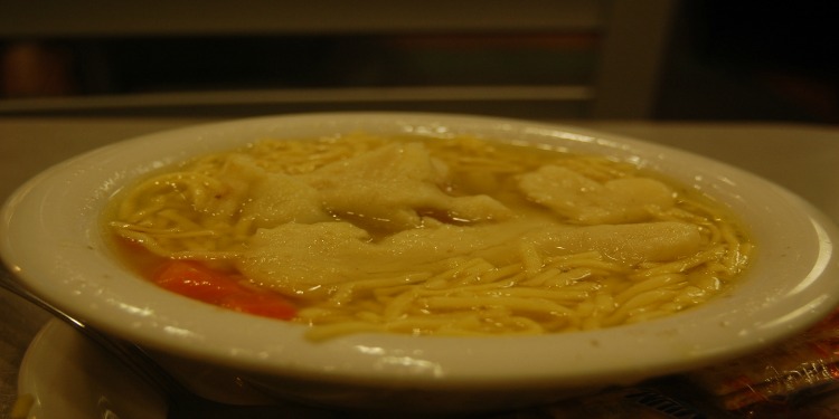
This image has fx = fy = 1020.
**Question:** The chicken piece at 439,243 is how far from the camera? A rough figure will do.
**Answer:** 0.27 metres

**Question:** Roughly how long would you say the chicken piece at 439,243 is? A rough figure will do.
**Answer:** 0.12 metres

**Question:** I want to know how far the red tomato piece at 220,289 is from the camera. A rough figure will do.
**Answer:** 0.24 metres

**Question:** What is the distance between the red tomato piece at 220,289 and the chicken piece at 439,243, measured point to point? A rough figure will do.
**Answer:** 0.06 metres

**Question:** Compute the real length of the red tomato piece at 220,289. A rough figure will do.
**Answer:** 0.03 metres

